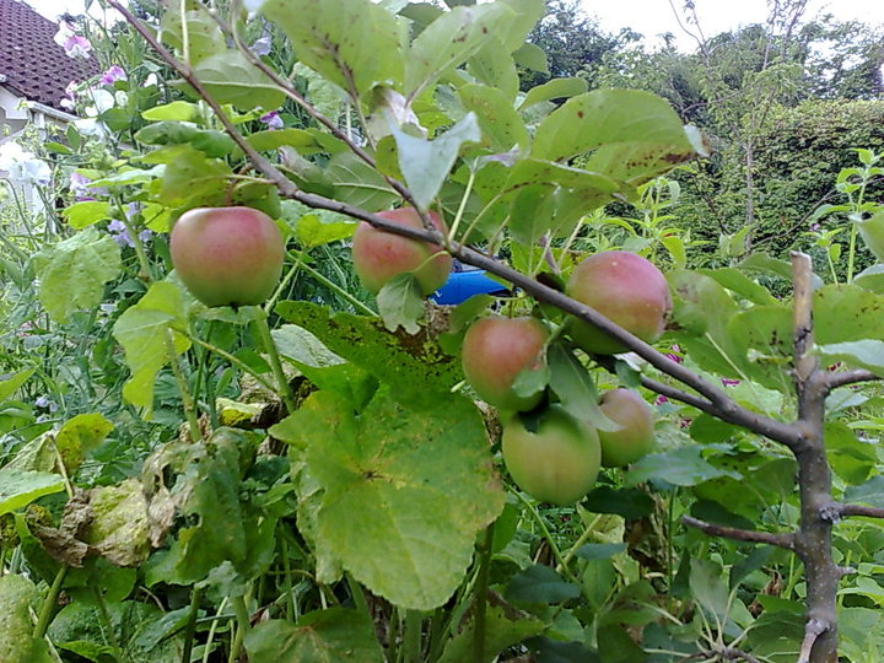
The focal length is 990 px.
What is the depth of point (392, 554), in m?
0.62
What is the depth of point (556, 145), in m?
0.57
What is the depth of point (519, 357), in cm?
58.1
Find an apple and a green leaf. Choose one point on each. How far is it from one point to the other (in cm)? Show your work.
Apple: at (227, 254), depth: about 60.5 cm
Green leaf: at (400, 491), depth: about 65.8 cm
Difference across the image: about 18.6 cm
Depth difference = 65.8 - 60.5 = 5.3 cm
Distance = sqrt(difference across the image^2 + depth difference^2) = sqrt(18.6^2 + 5.3^2) = 19.3 cm
